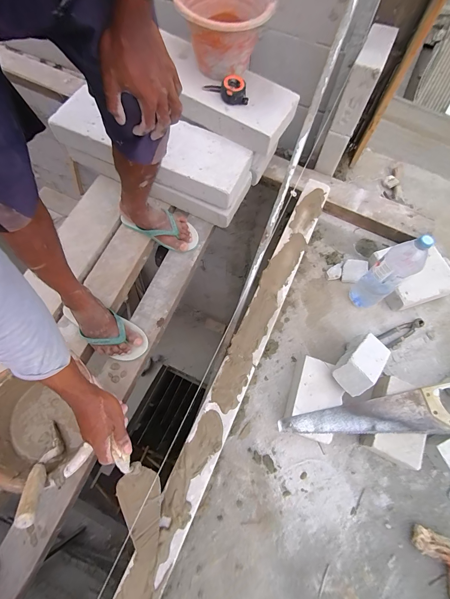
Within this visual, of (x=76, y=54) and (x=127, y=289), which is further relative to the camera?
(x=127, y=289)

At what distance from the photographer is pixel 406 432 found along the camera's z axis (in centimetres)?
72.1

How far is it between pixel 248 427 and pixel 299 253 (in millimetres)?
498

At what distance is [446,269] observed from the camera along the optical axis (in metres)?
0.902

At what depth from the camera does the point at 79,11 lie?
379 millimetres

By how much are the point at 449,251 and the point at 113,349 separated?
1193mm

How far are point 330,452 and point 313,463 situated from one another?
54 mm

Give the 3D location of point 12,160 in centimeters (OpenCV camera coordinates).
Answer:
(-34.0, -22.2, 45.2)

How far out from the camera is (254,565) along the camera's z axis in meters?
0.661

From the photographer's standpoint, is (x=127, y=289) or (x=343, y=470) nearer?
(x=343, y=470)

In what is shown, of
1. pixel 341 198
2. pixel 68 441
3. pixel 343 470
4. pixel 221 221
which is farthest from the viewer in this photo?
pixel 341 198

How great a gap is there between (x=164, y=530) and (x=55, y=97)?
1622 mm

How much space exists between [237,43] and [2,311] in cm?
84.7

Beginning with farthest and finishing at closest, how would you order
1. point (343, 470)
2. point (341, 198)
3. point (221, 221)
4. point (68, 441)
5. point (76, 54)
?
1. point (341, 198)
2. point (221, 221)
3. point (343, 470)
4. point (68, 441)
5. point (76, 54)

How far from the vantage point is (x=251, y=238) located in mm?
1903

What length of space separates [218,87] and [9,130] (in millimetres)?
603

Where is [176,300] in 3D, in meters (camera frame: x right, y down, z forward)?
(-0.149, 0.003, 0.865)

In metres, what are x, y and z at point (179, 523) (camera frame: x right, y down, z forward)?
(-0.083, 0.411, 0.520)

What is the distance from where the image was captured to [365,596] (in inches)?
25.70

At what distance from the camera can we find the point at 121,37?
0.386m

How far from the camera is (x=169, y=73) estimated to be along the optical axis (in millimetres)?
449

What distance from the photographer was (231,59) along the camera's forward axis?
78.1 cm
